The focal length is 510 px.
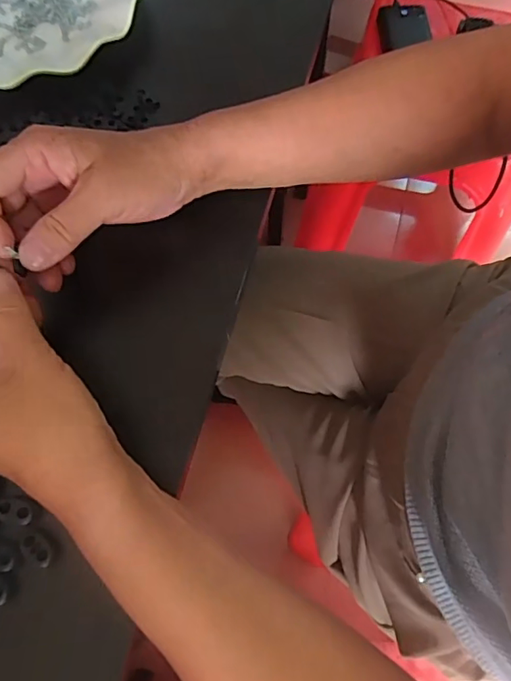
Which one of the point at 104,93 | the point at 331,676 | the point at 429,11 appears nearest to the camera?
the point at 331,676

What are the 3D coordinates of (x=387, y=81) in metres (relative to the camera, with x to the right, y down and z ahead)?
(0.084, -0.165, 0.316)

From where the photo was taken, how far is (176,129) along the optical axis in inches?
11.66

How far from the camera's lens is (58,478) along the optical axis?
0.767ft

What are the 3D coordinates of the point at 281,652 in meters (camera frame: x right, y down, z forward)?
(0.012, 0.137, 0.229)

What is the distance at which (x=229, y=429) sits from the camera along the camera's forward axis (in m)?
0.962

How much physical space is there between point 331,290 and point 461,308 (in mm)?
113

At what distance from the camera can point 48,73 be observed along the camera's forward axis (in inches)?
14.18

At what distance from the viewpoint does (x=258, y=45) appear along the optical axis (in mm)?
447

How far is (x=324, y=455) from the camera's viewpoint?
1.492 ft

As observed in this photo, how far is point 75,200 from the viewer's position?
0.272 metres

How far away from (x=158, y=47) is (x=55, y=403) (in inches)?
12.89

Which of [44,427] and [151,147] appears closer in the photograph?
[44,427]

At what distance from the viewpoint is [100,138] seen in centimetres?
28.2

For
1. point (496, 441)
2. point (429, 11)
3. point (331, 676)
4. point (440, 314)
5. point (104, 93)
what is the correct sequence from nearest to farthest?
1. point (331, 676)
2. point (496, 441)
3. point (104, 93)
4. point (440, 314)
5. point (429, 11)

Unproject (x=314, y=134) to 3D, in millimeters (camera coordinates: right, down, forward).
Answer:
(37, -129, 315)

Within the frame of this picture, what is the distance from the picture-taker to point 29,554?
0.908 feet

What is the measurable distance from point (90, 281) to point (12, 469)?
0.154m

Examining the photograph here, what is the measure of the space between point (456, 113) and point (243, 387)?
0.988 ft

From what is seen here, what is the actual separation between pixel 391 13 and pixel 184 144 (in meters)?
0.647

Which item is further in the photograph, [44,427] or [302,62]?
[302,62]

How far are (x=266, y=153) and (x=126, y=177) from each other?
0.088 m

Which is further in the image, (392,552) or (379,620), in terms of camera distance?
(379,620)
